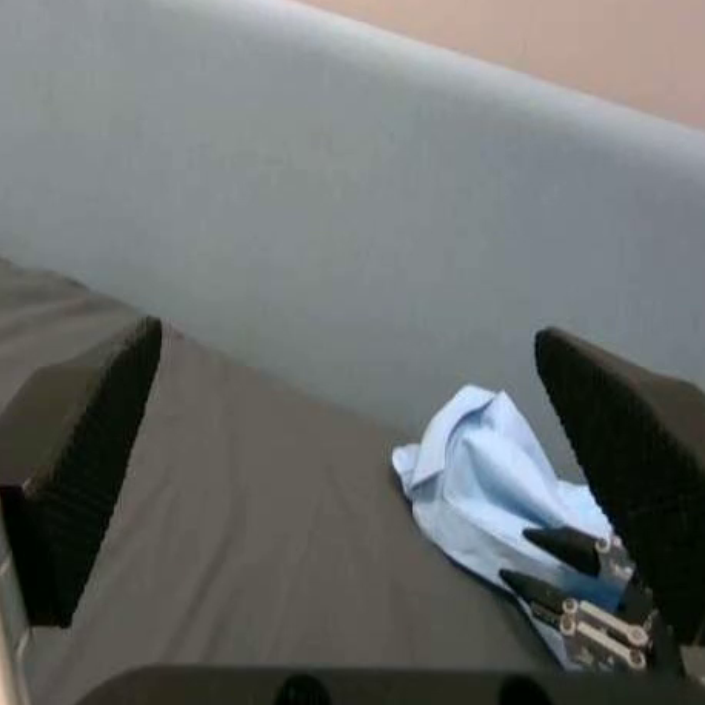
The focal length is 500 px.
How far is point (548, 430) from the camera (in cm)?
66.4
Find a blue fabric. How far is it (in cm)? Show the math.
Location: (481, 481)
Edges: (461, 564), (558, 480)
Size in pixels = sqrt((558 - 461)**2 + (564 - 480)**2) = 128 px
True size ~ 12.3 cm
Depth = focal length * true size / size in pixels = 500 * 12.3 / 128 = 48.0 cm
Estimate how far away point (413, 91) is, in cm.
60.1
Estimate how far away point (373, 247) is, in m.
0.657
